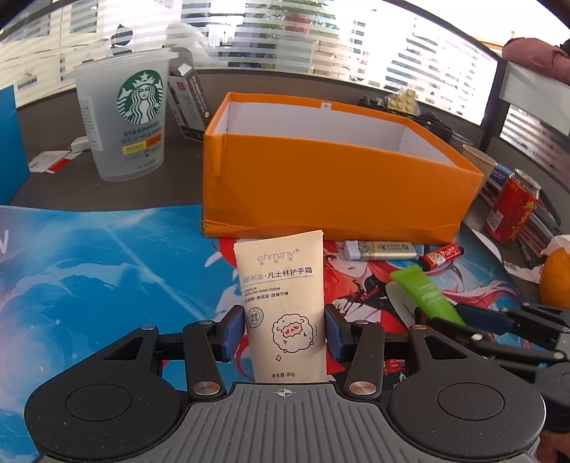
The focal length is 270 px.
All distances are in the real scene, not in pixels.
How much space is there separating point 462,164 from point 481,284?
0.145 metres

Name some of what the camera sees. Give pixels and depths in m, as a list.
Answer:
- mat (106, 270): 0.201 m

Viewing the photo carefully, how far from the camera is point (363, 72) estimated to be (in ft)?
1.413

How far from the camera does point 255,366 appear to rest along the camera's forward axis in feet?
0.448

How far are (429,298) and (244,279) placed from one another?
152 millimetres

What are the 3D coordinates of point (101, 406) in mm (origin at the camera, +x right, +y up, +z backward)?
(-46, -40, -45)

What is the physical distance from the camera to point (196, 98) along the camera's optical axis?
0.339m

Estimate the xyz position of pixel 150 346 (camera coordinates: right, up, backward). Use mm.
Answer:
(-46, -34, -77)

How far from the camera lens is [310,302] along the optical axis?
5.50 inches

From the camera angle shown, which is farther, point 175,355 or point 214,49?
point 214,49

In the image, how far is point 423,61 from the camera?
411mm

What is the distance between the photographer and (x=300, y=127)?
36.8cm

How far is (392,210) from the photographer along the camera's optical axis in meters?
0.241

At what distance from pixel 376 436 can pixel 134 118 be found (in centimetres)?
36.6

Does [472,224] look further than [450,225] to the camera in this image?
Yes

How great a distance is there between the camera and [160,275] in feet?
0.686

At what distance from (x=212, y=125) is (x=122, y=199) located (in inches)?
6.72

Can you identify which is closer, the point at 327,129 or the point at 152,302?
the point at 152,302
